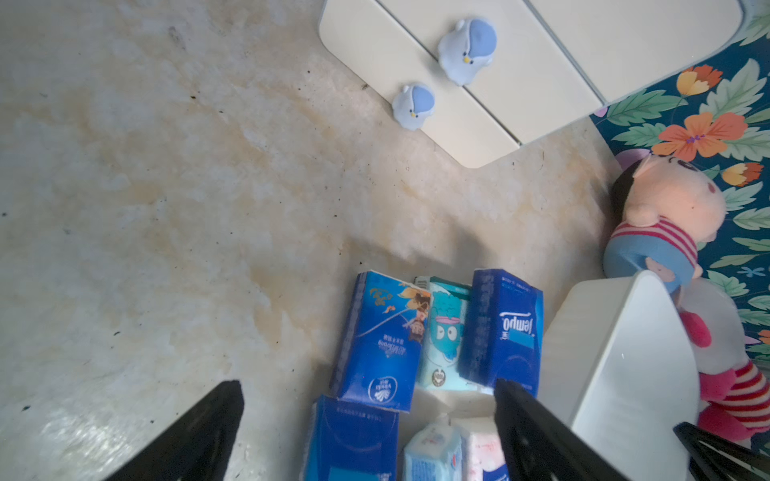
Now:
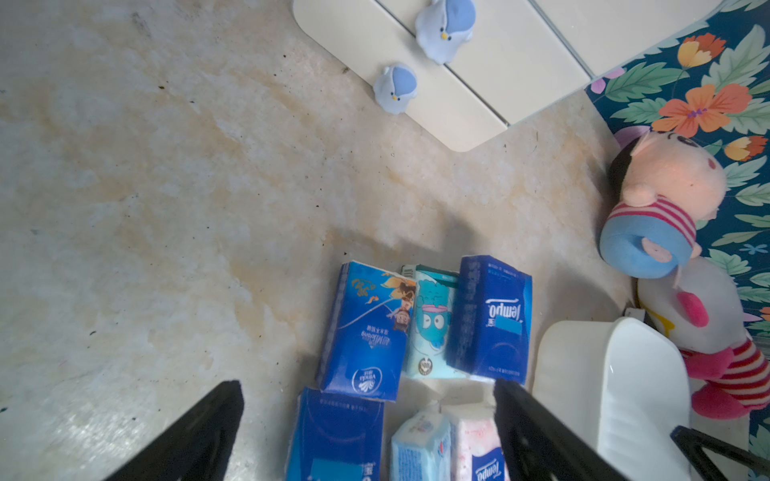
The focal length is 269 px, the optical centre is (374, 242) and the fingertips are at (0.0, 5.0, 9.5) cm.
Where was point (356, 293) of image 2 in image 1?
[373, 302]
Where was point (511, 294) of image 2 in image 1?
[524, 308]
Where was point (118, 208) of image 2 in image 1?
[147, 211]
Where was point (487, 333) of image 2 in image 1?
[501, 346]
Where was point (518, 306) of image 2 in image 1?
[530, 320]
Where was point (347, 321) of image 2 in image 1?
[365, 329]
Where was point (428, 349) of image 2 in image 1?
[441, 360]
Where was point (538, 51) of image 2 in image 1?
[554, 77]
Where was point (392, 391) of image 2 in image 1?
[406, 402]
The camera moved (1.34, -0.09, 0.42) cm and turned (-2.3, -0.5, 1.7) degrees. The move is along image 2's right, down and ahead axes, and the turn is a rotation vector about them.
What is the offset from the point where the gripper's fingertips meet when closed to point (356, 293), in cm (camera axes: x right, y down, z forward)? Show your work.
In image 1: (373, 302)
Lens distortion: small
With the camera's turn undone = (373, 302) rotated by (2.3, 0.5, -1.7) degrees = (377, 291)
Parallax in x = 377 - 356 = 21 px
Pixels from centre = 377 - 374 = 3 px
Depth = (focal length × move right - pixels from centre × move ahead) / parallax = (269 × 1.34 - 3 × 0.42) / 21 = (360.46 - 1.26) / 21 = 359.2 / 21 = 17.1 cm
Right of the camera = (x - centre x) × depth / focal length = (356 - 374) × 17.1 / 269 = -1.1 cm
Down from the camera = (y - centre y) × depth / focal length = (293 - 242) × 17.1 / 269 = 3.2 cm
From the fingertips = (right, down, depth) - fingertips = (-1.1, 3.2, 17.1) - (0.0, 5.0, 9.5) = (-1.1, -1.8, 7.6) cm
Between the fingers? no
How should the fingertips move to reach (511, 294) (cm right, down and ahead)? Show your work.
In image 1: (524, 308)
Lens distortion: small
With the camera's turn undone = (524, 308) rotated by (2.3, 0.5, -1.7) degrees = (528, 292)
Parallax in x = 528 - 511 = 17 px
Pixels from centre = 528 - 374 = 154 px
Depth = (focal length × move right - pixels from centre × move ahead) / parallax = (269 × 1.34 - 154 × 0.42) / 17 = (360.46 - 64.68) / 17 = 295.78 / 17 = 17.4 cm
Right of the camera ≈ 8.9 cm
Down from the camera ≈ 3.2 cm
From the fingertips = (right, down, depth) - fingertips = (8.9, 3.2, 17.4) - (0.0, 5.0, 9.5) = (8.9, -1.8, 7.9) cm
Between the fingers? no
